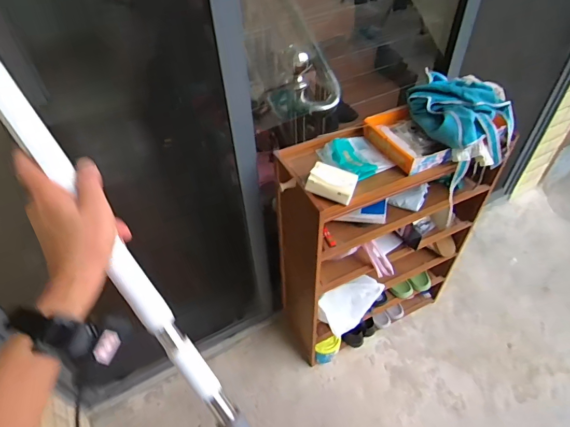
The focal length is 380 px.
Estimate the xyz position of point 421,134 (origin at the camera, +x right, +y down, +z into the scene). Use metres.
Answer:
(0.411, -0.238, 1.146)

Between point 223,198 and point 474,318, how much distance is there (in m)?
1.401

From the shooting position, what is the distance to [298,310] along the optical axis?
160.0 centimetres

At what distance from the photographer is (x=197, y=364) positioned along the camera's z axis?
1.475ft

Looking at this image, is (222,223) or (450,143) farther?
(222,223)

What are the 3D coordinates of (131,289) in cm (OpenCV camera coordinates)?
(-17.1, 8.5, 42.4)

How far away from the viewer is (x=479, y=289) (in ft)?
5.981

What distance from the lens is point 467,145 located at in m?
1.041

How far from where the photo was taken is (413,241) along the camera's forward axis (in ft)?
4.461

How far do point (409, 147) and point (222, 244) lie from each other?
3.975ft

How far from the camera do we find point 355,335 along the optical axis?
173.0 cm

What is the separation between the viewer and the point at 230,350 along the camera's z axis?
1646mm

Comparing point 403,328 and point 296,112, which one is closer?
point 296,112

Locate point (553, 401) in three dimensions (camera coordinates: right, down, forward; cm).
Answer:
(110.7, 77.5, 157.2)

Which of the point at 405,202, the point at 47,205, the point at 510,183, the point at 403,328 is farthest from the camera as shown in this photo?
the point at 510,183

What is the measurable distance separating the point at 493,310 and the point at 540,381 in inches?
12.89

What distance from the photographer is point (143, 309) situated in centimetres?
42.7

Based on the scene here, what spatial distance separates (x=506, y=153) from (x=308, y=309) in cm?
90.7

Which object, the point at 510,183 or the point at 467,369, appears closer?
the point at 467,369

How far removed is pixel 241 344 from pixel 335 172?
1.029 metres

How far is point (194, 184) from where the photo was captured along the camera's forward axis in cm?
203.7

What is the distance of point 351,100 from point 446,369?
1.313 meters

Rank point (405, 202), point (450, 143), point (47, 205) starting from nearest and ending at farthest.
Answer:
point (47, 205) < point (450, 143) < point (405, 202)
